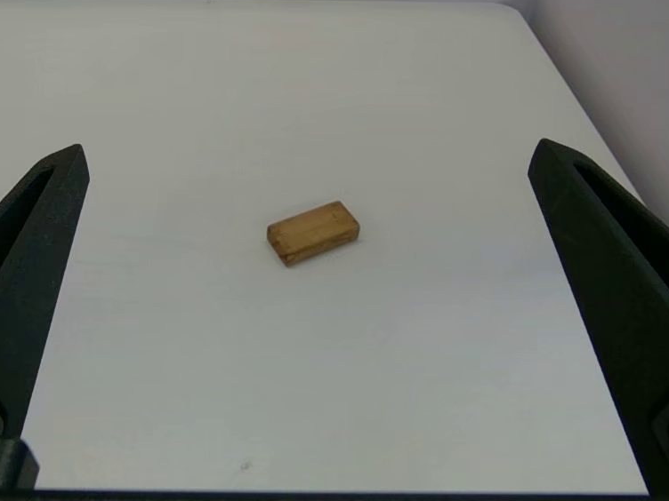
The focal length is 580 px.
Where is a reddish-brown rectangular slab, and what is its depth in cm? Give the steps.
Location: (311, 231)
Opposite edges: (273, 248), (352, 216)
Size in pixels = √((352 − 273)² + (248 − 216)²) = 85 px
Physical size ≈ 6.2 cm
Distance = focal length × physical size / size in pixels = 580 × 6.2 / 85 = 42.3 cm
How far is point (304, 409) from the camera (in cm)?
32.0
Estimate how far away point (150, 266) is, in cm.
40.1
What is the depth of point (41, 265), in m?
0.099
